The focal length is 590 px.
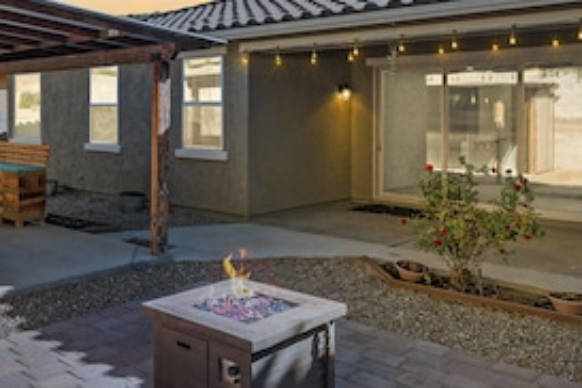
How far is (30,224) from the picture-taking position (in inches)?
324

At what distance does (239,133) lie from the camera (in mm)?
9309

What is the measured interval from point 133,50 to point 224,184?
131 inches

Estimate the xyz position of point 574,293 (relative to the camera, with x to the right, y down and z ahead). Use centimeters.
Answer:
(248, 83, 614)

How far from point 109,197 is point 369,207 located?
16.0 ft

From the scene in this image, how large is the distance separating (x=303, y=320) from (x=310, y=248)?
444 cm

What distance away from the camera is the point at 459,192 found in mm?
6148

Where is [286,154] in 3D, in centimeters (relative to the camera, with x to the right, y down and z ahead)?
(-13, -70, 1000)

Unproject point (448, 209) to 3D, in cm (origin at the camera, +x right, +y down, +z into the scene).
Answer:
(142, 10, 603)

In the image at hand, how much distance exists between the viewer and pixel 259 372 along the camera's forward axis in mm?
2993

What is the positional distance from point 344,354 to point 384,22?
4.45 metres

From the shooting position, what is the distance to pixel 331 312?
3405 mm

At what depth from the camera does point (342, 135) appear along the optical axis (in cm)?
1123

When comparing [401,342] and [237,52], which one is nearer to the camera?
[401,342]

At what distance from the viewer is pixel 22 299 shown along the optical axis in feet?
17.0

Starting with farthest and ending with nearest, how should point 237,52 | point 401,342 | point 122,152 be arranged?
point 122,152, point 237,52, point 401,342

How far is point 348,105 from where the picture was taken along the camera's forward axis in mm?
11264

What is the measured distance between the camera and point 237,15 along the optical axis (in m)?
9.38

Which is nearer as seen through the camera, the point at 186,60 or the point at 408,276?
the point at 408,276

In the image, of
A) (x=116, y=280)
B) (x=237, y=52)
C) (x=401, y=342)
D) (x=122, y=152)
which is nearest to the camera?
(x=401, y=342)

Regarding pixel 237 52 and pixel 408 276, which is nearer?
pixel 408 276

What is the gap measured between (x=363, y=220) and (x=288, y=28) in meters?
3.29

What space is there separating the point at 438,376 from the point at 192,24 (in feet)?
23.1
